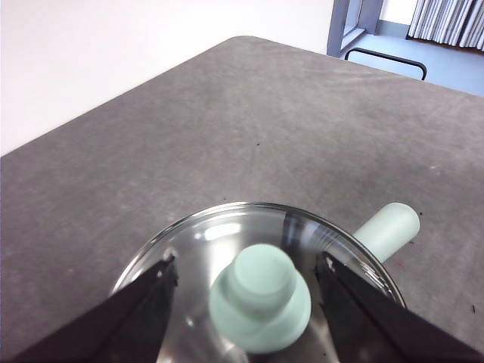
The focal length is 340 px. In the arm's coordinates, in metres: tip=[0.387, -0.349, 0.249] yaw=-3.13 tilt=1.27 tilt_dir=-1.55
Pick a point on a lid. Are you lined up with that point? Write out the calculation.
Lid: pixel (259, 297)
Where the gripper would land if lowered straight down: (255, 335)
Error right in the image ≈ 0.003 m
Error up in the image ≈ 0.007 m
Image right, in the arm's axes = (cos(yaw), sin(yaw)) = (cos(-3.13), sin(-3.13)) = (-1.000, -0.012)
Image up, in the arm's axes = (-sin(yaw), cos(yaw)) = (0.012, -1.000)
Move = error right · image right + error up · image up = 0.003 · (-1.000, -0.012) + 0.007 · (0.012, -1.000) = (-0.003, -0.007) m
Target = tip + move = (0.387, -0.349) + (-0.003, -0.007) = (0.384, -0.356) m
Length of the move = √((-0.003)² + (-0.007)²) = 0.008 m
Lined up (within 0.02 m)? 0.008 < 0.02, so yes
